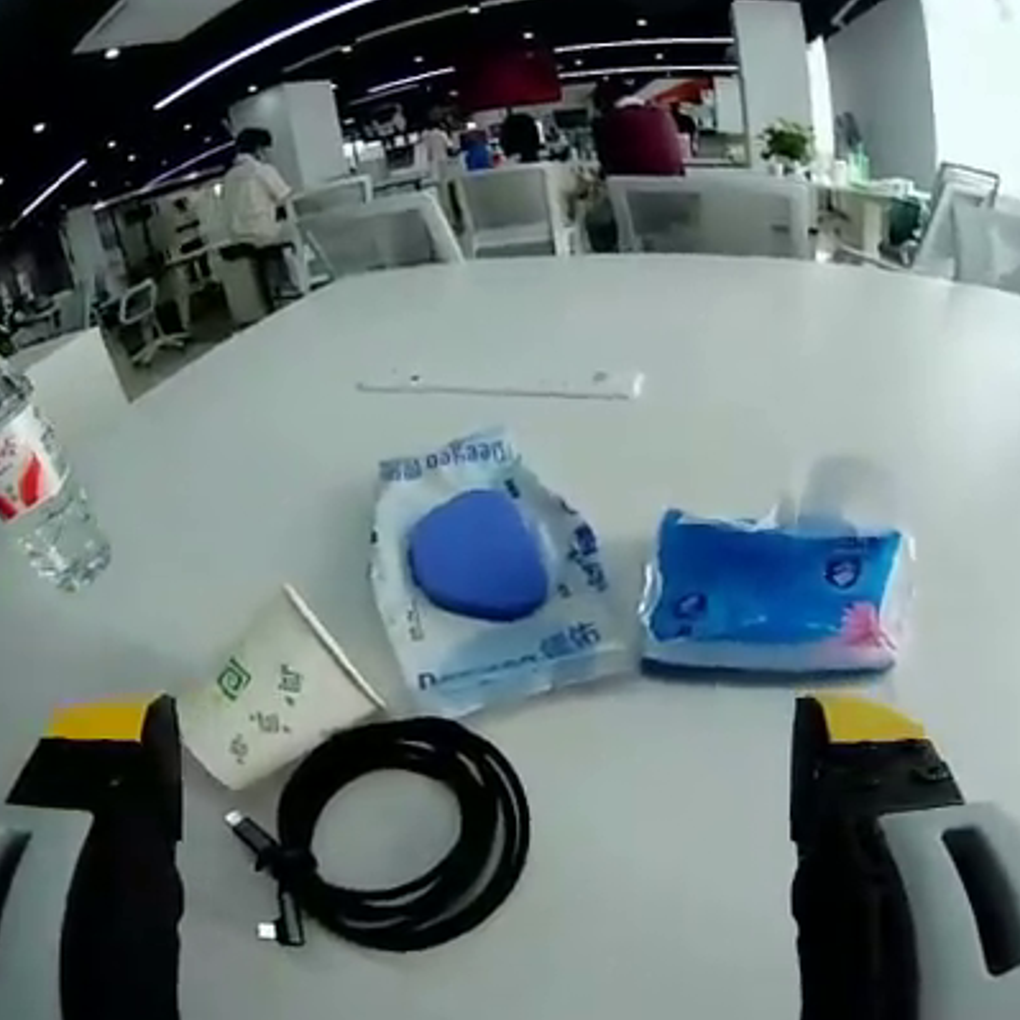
Query: width of the packet seen at <499, 658>, in centimetres? Just the number.
Result: 13.6
Query: Tell me which of the paper cup seen at <269, 696> and the packet seen at <499, 658> is more distant from the lens.
Result: packet
Query: From the camera, how far is the tissue pack seen at <773, 589>, in centimetres? Just the number.
Result: 23.5
